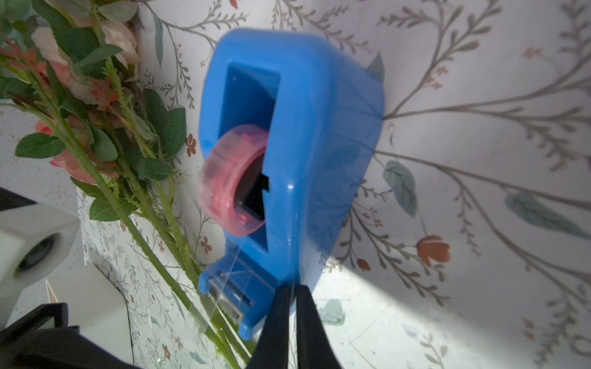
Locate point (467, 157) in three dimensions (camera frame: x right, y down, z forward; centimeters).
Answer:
(6.3, -0.8, 7.5)

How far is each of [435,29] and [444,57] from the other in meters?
0.010

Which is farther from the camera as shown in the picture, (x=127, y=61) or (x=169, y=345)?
(x=169, y=345)

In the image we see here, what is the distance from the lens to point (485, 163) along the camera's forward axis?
0.237 ft

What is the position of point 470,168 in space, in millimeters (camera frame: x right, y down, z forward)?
(64, -4, 75)

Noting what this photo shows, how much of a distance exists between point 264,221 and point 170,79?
16.3 cm

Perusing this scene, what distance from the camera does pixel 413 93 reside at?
0.082 m

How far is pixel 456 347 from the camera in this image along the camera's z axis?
0.276 ft

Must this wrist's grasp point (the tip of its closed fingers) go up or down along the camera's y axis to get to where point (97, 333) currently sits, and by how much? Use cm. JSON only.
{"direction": "down", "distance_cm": 15.0}

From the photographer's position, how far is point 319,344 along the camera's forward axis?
0.206 ft

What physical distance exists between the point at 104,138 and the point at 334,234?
208mm

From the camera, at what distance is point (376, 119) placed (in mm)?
84

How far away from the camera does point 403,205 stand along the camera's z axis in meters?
0.088

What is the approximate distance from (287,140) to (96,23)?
9.12 inches

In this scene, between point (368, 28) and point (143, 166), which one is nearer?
point (368, 28)

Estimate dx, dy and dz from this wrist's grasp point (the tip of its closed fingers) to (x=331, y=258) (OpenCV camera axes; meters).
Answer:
(0.020, -0.012, 0.016)

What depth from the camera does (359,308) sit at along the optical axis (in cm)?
10.6

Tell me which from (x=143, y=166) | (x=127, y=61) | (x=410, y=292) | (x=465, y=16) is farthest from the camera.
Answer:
(x=127, y=61)

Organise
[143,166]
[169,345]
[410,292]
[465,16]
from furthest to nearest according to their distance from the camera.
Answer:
[169,345]
[143,166]
[410,292]
[465,16]

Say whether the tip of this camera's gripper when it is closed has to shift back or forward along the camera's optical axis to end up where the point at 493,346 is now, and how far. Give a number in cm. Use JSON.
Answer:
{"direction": "back", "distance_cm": 1.8}

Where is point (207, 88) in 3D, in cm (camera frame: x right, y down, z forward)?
(-3.5, -3.5, 8.4)

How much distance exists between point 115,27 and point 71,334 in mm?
220

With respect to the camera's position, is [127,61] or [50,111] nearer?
[50,111]

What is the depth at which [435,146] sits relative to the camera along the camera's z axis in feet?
0.261

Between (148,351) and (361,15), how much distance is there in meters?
0.424

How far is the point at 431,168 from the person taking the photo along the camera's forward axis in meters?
0.081

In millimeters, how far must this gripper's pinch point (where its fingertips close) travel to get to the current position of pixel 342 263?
30
